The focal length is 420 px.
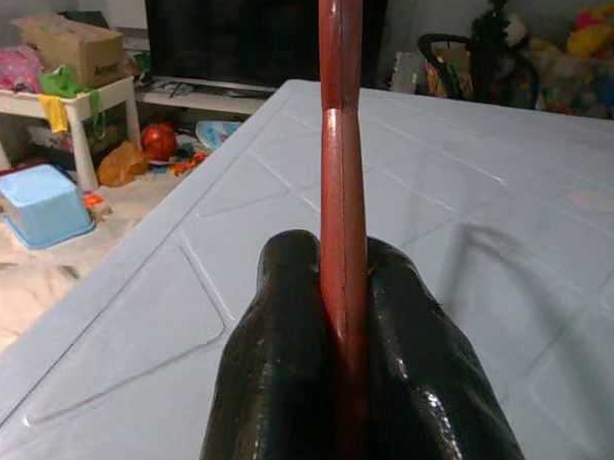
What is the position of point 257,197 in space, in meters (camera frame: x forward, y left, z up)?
(0.348, 0.041, 0.027)

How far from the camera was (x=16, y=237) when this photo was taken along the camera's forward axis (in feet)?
4.718

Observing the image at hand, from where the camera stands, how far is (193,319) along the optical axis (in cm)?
22.4

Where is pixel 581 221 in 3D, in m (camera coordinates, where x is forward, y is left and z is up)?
(0.387, -0.258, 0.008)

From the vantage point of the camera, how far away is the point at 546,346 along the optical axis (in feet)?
0.788

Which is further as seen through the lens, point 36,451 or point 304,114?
point 304,114

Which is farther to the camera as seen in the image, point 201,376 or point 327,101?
point 201,376

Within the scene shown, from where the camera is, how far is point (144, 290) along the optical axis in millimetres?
237

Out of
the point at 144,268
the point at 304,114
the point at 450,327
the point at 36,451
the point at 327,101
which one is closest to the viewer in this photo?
the point at 450,327

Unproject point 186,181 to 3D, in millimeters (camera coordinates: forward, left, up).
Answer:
(356, 103, 41)

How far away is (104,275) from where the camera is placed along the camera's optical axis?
243mm

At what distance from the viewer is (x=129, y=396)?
18.1 centimetres

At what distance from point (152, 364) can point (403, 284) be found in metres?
0.165

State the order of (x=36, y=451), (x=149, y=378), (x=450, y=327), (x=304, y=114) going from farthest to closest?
(x=304, y=114) > (x=149, y=378) > (x=36, y=451) > (x=450, y=327)

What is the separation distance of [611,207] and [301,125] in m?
0.354

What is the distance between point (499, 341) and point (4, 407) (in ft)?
0.800

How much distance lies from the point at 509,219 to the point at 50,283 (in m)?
1.316

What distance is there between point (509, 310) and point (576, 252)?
12.0cm

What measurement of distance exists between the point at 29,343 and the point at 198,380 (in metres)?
0.082

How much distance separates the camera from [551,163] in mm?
518

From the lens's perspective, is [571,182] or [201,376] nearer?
[201,376]

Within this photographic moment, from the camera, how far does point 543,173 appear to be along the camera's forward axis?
482 mm

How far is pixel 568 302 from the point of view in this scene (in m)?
0.278
